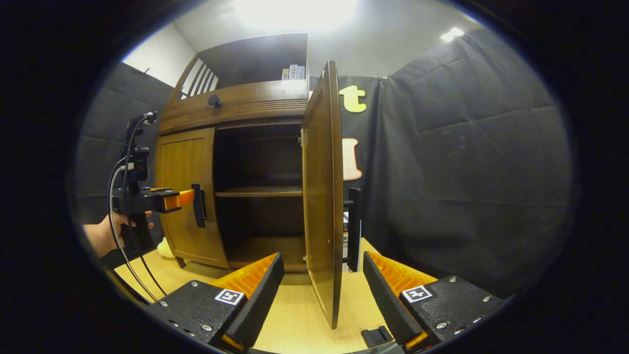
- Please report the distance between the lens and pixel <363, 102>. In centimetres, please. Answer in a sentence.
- Relative to the camera, pixel <363, 102> sits at a depth of 116.0cm.
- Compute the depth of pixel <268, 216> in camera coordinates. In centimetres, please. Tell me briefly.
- The image puts pixel <268, 216> at a depth of 78.8cm.
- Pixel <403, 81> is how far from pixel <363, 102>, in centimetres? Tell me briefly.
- Taking depth into account, pixel <363, 102> and pixel <403, 81> are 38.6cm apart.
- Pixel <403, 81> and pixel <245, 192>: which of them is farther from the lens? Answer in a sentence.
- Between pixel <403, 81> and pixel <245, 192>, the greater distance from the camera belongs to pixel <403, 81>.
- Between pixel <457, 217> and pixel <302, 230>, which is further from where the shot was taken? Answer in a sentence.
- Of pixel <302, 230> and pixel <457, 217>, the camera is farther from pixel <302, 230>.
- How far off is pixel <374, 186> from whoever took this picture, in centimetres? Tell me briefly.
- In this image, the depth of pixel <374, 186> is roughly 108.7cm.
